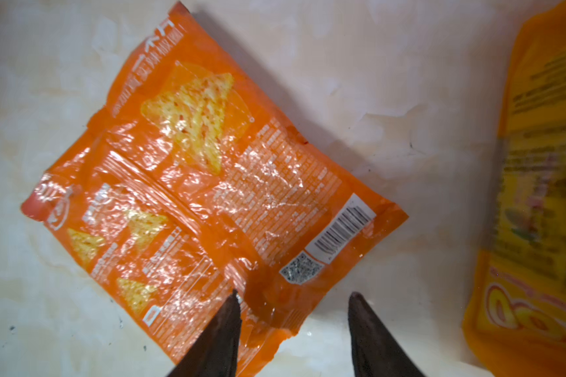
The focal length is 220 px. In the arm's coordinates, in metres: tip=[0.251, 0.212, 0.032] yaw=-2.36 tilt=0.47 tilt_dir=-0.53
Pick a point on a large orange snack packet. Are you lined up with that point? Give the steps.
Large orange snack packet: pixel (539, 327)
Going straight down, the gripper lands at: (295, 281)
Gap right in the image ≈ 0.090 m
Gap up in the image ≈ 0.001 m
Image right, in the arm's axes = (cos(yaw), sin(yaw)) = (cos(-2.36), sin(-2.36)) = (-0.710, -0.704)
Image up, in the arm's axes = (-sin(yaw), cos(yaw)) = (0.704, -0.710)
Move = gap right × image right + gap up × image up = 0.090 × (-0.710, -0.704) + 0.001 × (0.704, -0.710) = (-0.063, -0.064) m
Target = tip + move = (0.251, 0.212) + (-0.063, -0.064) = (0.188, 0.148) m
Distance to move = √((-0.063)² + (-0.064)²) = 0.090 m
Lined up (within 0.02 m)? 0.090 ≥ 0.02, so no
